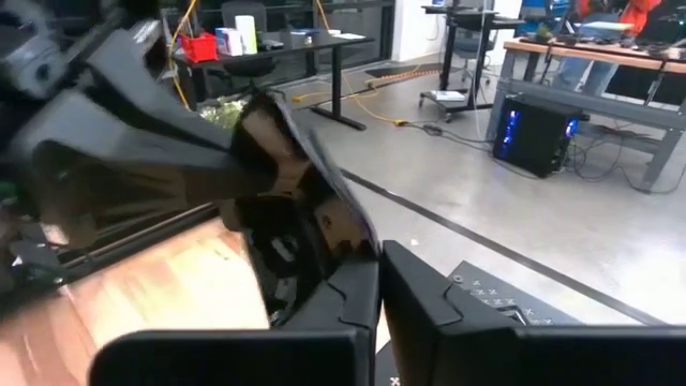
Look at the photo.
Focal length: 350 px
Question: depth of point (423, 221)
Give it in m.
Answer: Depth: 2.081m.

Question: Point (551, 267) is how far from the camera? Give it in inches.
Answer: I'd estimate 68.8in.

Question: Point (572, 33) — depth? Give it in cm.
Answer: 262.1cm, roughly.

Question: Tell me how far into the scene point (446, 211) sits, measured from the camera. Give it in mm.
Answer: The camera is 2163mm from point (446, 211).

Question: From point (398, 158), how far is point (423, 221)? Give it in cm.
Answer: Best guess: 85.5cm.

